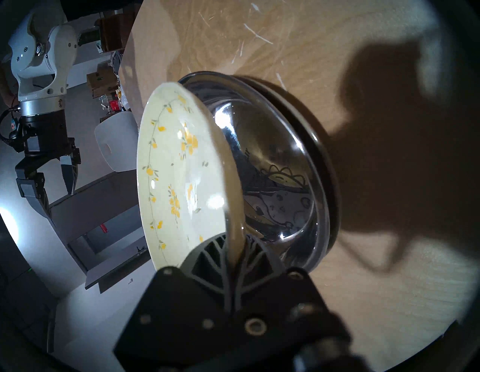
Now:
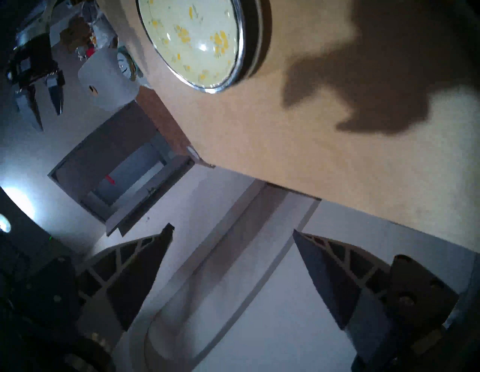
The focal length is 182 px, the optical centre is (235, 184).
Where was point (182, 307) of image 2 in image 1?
out of view
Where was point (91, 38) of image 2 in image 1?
[117, 92]
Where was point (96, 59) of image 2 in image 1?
[114, 120]
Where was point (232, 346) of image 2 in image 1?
out of view
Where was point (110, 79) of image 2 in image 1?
[126, 144]
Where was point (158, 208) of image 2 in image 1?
[144, 271]
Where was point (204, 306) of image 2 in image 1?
out of view
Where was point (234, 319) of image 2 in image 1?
out of view
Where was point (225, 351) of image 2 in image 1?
out of view
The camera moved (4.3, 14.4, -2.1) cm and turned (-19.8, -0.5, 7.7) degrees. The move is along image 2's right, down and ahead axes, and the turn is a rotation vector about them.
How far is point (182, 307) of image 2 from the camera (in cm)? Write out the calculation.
In image 1: out of view, so can't triangulate
Estimated depth ≈ 158.1 cm
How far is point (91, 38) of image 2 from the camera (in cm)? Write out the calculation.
In image 1: (117, 92)
Lens distortion: too large to triangulate
Estimated depth ≈ 198.7 cm
